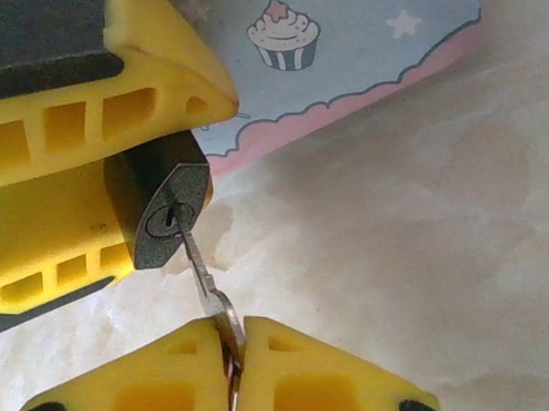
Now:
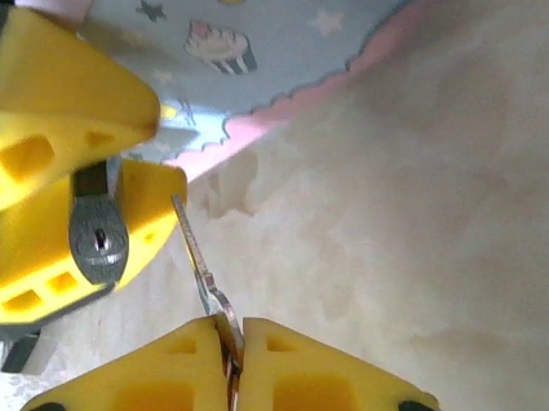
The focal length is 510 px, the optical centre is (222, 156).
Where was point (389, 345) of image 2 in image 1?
hidden
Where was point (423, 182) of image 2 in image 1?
[440, 233]
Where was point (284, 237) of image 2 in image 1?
[269, 290]
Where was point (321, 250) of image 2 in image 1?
[318, 302]
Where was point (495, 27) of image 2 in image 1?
[507, 98]
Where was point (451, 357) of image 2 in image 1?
[490, 404]
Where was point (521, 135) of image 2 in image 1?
[545, 189]
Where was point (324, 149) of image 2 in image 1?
[319, 202]
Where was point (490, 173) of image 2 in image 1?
[516, 223]
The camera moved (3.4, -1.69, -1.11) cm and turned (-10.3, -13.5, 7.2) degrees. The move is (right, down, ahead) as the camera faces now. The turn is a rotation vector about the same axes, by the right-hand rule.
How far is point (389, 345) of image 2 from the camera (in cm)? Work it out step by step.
Same point in image 1: hidden, so can't triangulate
Estimated depth ≈ 11.5 cm
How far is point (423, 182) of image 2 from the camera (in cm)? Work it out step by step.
Same point in image 1: (440, 233)
Lens distortion: small
Corrected for the turn = (440, 233) rotated by (10.3, 13.5, -7.2) degrees = (603, 105)
Shift in x = 603 - 423 = 180 px
Pixels from centre = 603 - 222 = 381 px
Depth = (focal length * move right - pixels from centre * move ahead) / shift = (510 * 3.4 - 381 * (-1.11)) / 180 = (1734 - (-422.91)) / 180 = 2156.91 / 180 = 12.0 cm
